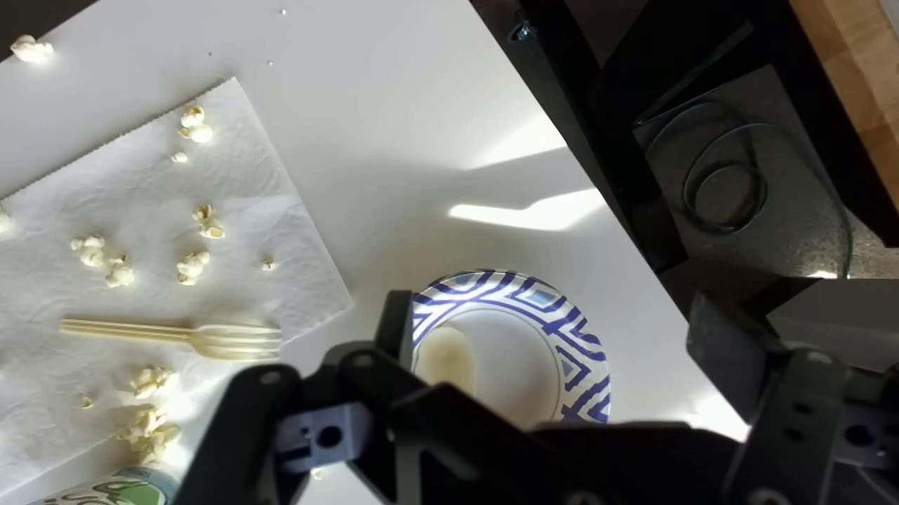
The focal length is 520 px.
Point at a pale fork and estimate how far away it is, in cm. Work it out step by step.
Position in the image: (231, 342)
Endpoints: (64, 333), (282, 344)
Size in pixels = sqrt((282 - 64)^2 + (344 - 333)^2) = 218 px
Physical size: about 14.9 cm
Distance = focal length * physical size / size in pixels = 520 * 14.9 / 218 = 35.5 cm
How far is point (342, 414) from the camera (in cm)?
11.2
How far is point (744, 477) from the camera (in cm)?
7.3
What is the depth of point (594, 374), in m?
0.315
